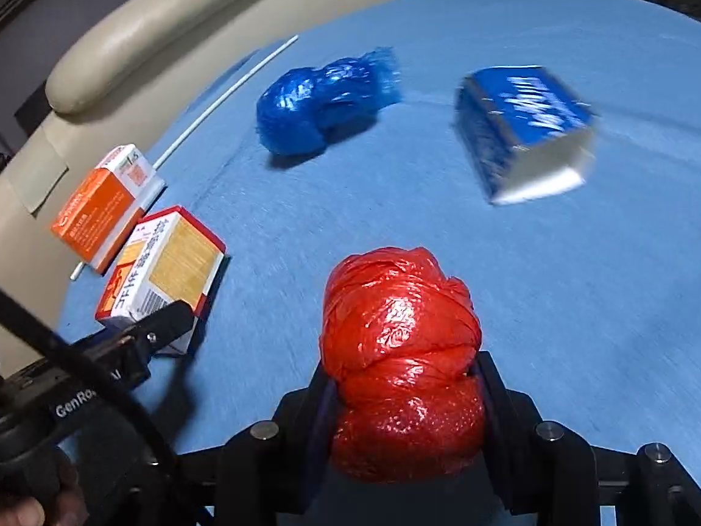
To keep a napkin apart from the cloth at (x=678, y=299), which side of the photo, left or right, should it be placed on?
left

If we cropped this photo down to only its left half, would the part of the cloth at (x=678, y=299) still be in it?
no

